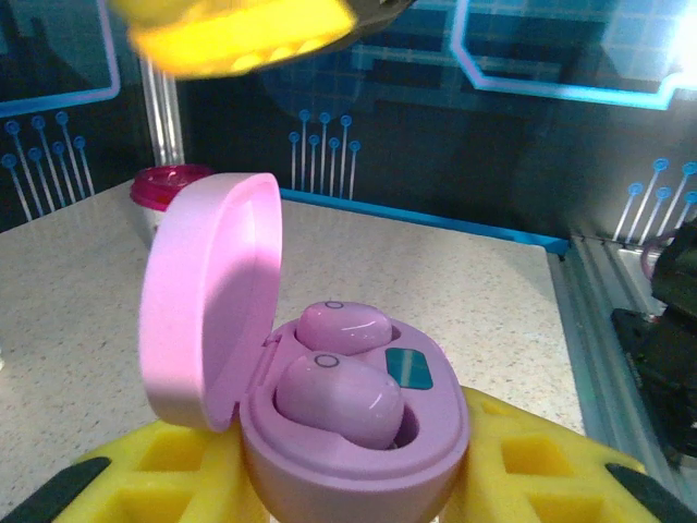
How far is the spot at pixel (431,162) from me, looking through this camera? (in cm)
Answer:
68.1
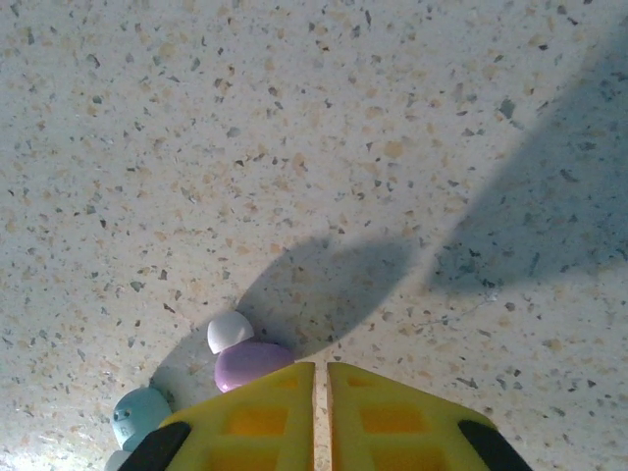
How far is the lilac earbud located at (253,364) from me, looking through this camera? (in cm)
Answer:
10.1
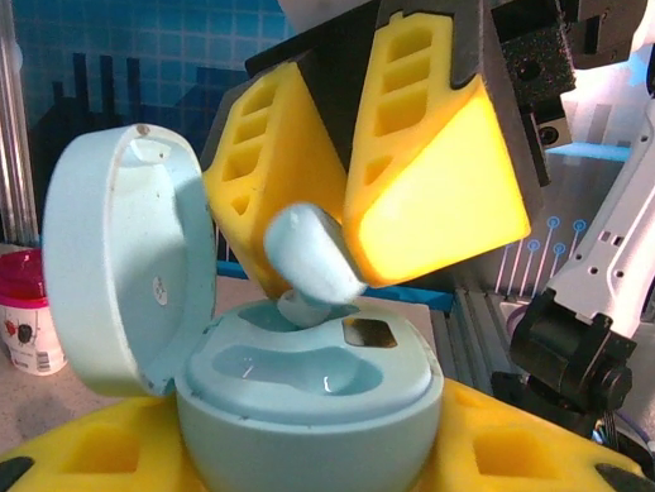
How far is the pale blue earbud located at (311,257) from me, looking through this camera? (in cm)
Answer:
8.2
